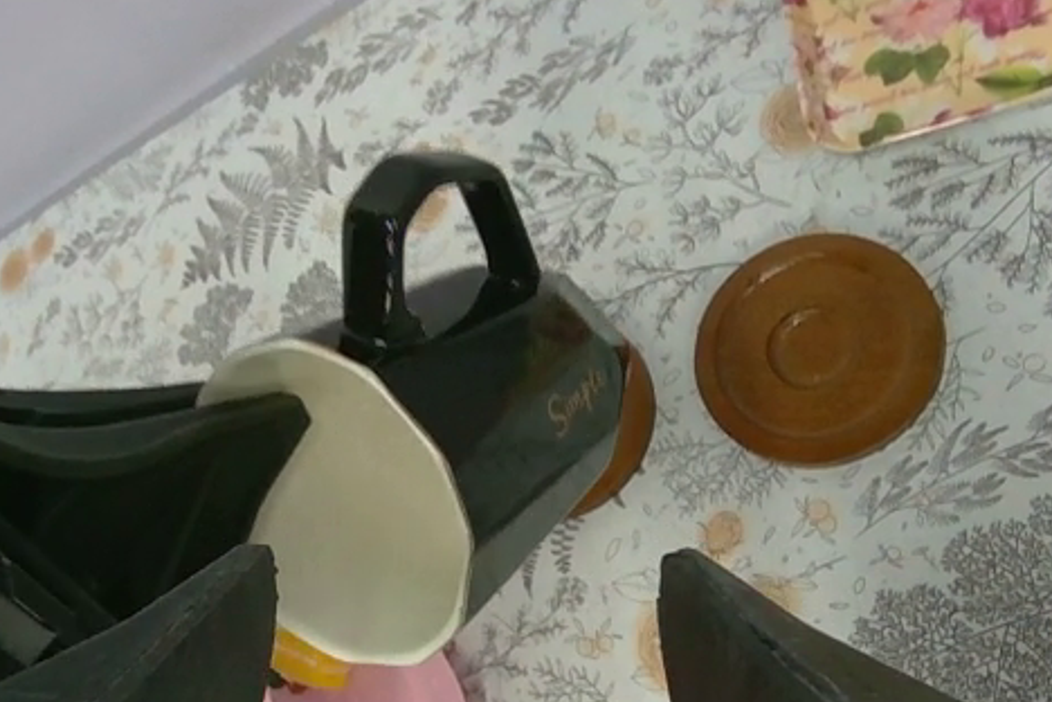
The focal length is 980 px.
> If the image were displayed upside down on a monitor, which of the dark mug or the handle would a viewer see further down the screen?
the handle
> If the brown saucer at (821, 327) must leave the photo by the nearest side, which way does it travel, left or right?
right
